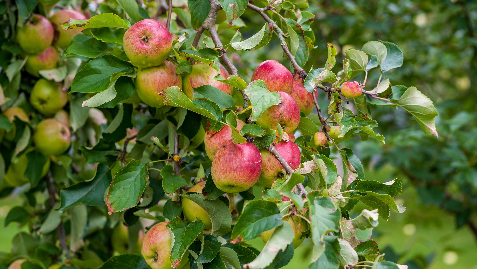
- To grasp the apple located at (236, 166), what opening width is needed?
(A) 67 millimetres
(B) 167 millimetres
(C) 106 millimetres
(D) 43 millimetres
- A
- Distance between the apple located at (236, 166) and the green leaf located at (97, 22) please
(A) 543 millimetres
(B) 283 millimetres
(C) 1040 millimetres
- B
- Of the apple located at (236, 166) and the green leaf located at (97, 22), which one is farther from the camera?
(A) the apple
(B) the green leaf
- B
